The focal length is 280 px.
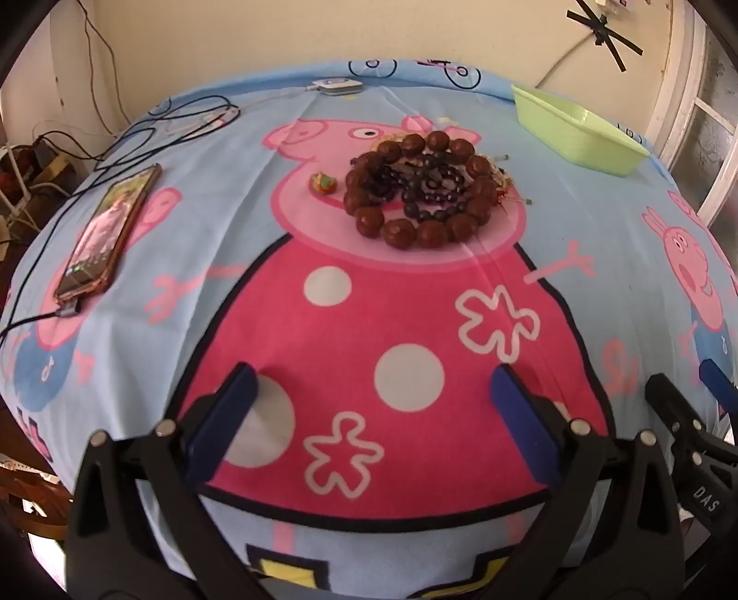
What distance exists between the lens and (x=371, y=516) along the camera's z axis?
7.7cm

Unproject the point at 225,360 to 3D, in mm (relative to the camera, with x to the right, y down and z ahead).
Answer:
(-64, 30, 110)

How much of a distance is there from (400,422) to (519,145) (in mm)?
296

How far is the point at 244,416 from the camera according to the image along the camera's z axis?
91mm

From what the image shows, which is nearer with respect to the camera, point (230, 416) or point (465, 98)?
point (230, 416)

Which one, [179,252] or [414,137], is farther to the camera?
[414,137]

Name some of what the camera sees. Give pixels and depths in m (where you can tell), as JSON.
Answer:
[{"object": "phone", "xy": [109, 233]}, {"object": "cartoon-print blanket", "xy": [139, 369], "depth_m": 0.101}]

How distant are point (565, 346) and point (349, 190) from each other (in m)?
0.145

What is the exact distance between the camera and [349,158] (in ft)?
0.684

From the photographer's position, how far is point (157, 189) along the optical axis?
19.3cm

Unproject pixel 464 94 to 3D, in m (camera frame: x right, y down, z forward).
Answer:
(0.153, -0.328, 0.369)

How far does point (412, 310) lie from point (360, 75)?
443mm

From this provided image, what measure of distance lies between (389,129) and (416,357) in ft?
0.754

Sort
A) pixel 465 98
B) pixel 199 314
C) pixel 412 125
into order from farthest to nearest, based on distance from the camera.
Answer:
1. pixel 465 98
2. pixel 412 125
3. pixel 199 314

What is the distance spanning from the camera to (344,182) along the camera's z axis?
0.186 metres

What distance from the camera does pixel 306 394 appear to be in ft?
0.345

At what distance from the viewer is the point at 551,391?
0.337 feet

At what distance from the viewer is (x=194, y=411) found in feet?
0.228
